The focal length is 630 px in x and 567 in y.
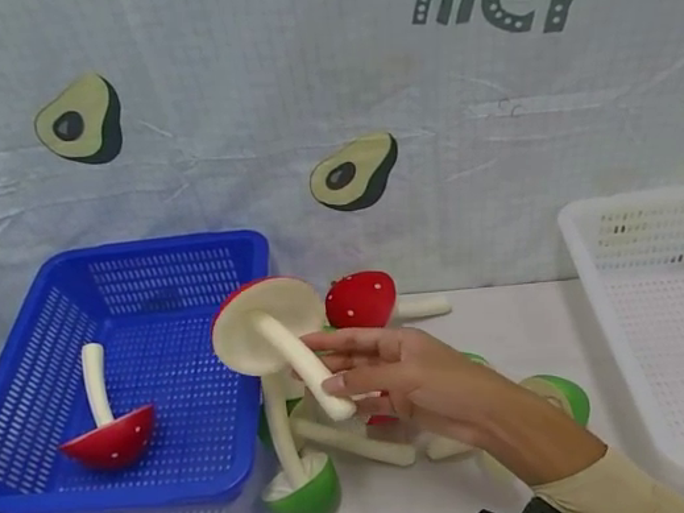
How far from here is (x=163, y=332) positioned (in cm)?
73.4

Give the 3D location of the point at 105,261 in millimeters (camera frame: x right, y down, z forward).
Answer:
(-275, 6, 726)

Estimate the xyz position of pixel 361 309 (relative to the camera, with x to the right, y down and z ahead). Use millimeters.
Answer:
(20, 61, 651)

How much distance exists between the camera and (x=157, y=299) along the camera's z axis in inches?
29.64

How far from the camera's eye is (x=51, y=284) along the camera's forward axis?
69.4 cm

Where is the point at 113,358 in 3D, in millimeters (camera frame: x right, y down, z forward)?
(-264, 130, 711)

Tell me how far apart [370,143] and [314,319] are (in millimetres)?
217

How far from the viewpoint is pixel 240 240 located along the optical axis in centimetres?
70.2

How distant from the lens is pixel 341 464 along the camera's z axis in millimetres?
583

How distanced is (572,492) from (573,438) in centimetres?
3.7

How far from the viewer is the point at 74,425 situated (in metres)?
0.638

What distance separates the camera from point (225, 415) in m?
0.623

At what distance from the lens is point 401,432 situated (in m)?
0.601

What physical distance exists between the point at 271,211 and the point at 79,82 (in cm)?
22.8

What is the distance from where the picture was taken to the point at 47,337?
66.0 cm

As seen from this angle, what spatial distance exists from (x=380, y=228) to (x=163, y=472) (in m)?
0.363
